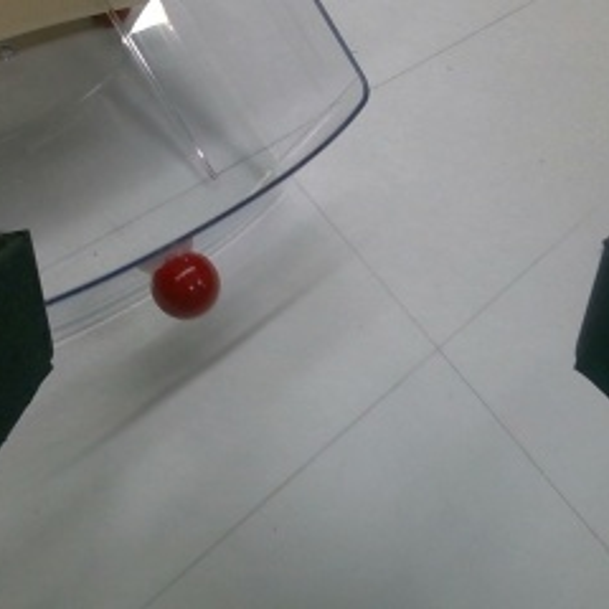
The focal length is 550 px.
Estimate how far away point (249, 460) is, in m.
0.156
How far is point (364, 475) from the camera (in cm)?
16.1
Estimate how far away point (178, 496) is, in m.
0.148
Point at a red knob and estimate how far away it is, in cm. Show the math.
Location: (183, 285)
Edge pixels: (163, 262), (210, 309)
Size in pixels = sqrt((210 - 163)**2 + (309 - 262)**2) = 66 px
Physical size ~ 1.6 cm
Distance from the camera = focal length * physical size / size in pixels = 550 * 1.6 / 66 = 13.3 cm
